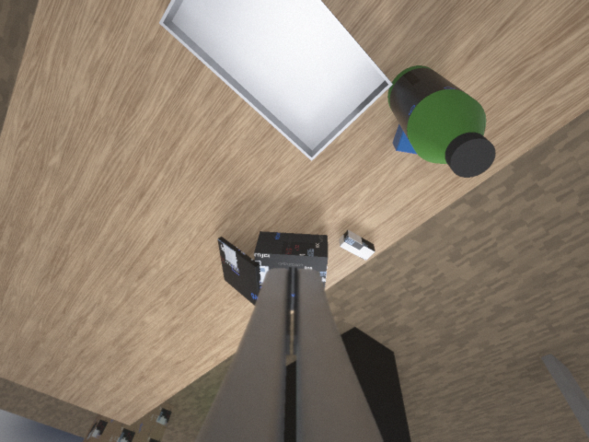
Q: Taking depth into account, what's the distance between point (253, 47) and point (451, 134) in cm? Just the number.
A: 24
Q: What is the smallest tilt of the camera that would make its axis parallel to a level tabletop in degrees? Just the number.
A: 54
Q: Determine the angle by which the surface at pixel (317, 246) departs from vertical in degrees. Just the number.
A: 0
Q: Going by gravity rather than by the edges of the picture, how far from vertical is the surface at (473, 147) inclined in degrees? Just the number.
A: 90
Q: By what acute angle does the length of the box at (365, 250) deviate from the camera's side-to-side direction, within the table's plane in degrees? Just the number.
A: 31
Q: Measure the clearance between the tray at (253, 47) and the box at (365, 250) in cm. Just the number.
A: 14
